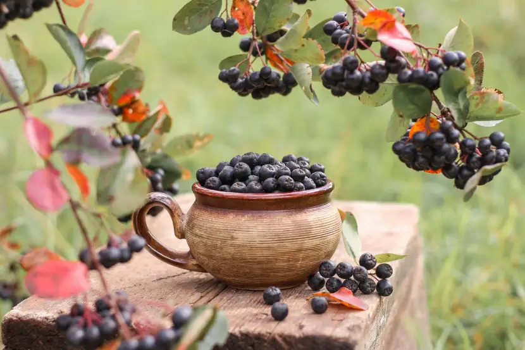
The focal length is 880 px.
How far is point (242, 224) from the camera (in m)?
0.626
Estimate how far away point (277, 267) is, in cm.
63.2
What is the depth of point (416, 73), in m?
0.545
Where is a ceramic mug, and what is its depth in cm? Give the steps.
Position in the image: (248, 234)
Opposite edges: (136, 232), (339, 236)
Apparent size = √((339 - 136)² + (236 - 232)²) = 203 px
Physical size ≈ 14.6 cm
Distance = focal length × physical size / apparent size = 880 × 14.6 / 203 = 63.3 cm
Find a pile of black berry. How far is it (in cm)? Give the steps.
Position in the image: (262, 175)
Opposite edges: (197, 176), (323, 173)
Apparent size = √((323 - 197)² + (176 - 173)²) = 126 px
Physical size ≈ 9.3 cm
Distance = focal length × physical size / apparent size = 880 × 9.3 / 126 = 65.0 cm
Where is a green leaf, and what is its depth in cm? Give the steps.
Position in the image: (82, 115)
Opposite edges: (43, 113), (116, 117)
Apparent size = √((116 - 43)² + (117 - 113)²) = 73 px
Physical size ≈ 4.1 cm
Distance = focal length × physical size / apparent size = 880 × 4.1 / 73 = 49.4 cm
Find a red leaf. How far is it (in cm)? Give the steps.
Position in the image: (57, 279)
Opposite edges: (25, 281), (87, 277)
Apparent size = √((87 - 25)² + (281 - 277)²) = 62 px
Physical size ≈ 3.4 cm
Distance = focal length × physical size / apparent size = 880 × 3.4 / 62 = 48.3 cm
